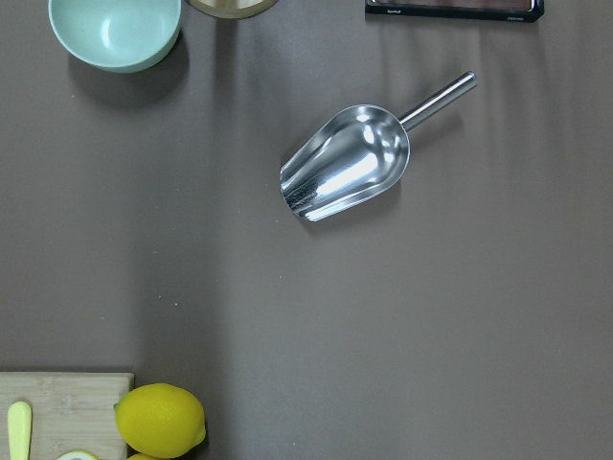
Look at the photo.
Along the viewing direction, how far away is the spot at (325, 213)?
approximately 482 millimetres
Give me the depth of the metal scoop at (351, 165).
approximately 482 millimetres
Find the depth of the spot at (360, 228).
approximately 499 millimetres
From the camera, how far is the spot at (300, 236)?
approximately 496 millimetres
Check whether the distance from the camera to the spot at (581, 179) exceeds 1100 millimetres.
no
